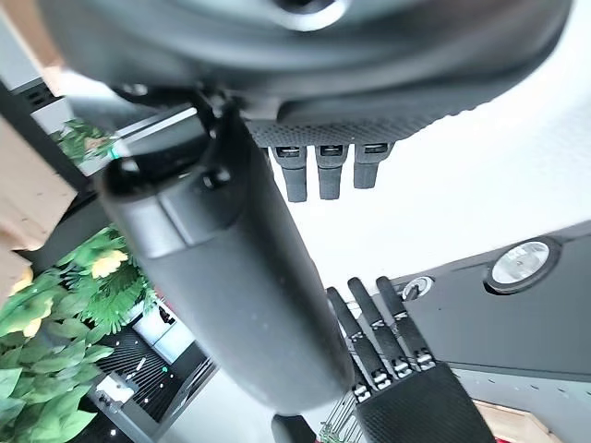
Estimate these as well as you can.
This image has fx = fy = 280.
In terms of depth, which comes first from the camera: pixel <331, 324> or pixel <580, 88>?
It looks like pixel <331, 324> is nearer.
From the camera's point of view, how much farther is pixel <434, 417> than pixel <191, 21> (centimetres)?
Around 18.7 cm, I think.
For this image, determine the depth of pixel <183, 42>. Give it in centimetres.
4.1 cm, roughly.
